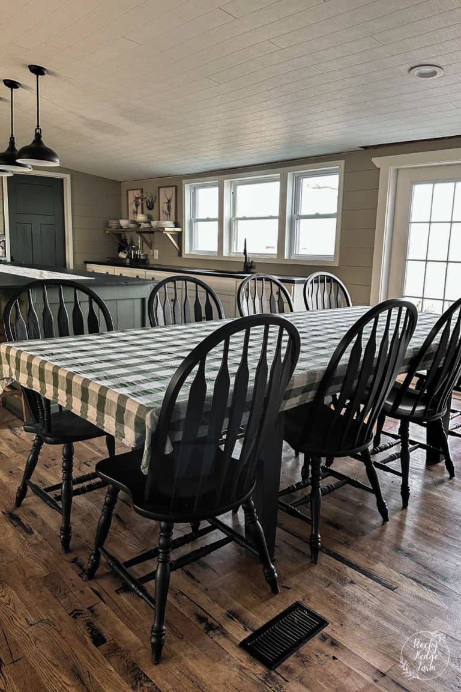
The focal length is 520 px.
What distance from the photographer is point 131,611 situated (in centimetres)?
164

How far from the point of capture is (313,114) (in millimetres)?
3676

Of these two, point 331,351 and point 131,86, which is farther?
point 131,86

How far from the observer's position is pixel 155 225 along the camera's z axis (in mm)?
6254

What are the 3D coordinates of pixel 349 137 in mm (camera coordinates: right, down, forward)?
(929, -1634, 4059)

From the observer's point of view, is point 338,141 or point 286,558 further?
point 338,141

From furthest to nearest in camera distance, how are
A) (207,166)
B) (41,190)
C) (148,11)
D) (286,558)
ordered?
(41,190) → (207,166) → (148,11) → (286,558)

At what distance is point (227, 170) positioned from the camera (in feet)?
18.4

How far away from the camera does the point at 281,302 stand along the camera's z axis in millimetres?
3293

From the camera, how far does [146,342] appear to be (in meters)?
2.08

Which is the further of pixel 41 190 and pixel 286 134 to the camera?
pixel 41 190

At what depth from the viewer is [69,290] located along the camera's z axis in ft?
11.3

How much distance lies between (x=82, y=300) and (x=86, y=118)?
2.06 metres

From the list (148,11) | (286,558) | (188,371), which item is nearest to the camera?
(188,371)

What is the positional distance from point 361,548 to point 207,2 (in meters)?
2.54

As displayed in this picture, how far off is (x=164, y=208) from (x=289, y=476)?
4.63 metres

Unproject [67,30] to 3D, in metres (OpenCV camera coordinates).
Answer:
(-0.94, -1.81, 2.99)

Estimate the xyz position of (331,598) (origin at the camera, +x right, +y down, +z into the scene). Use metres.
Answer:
(0.34, 0.84, 1.72)

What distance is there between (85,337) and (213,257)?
391 centimetres

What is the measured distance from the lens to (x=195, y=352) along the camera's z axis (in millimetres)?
1256

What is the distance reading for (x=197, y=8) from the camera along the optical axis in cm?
254

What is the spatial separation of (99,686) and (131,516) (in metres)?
0.87

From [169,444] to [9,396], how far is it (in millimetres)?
2340
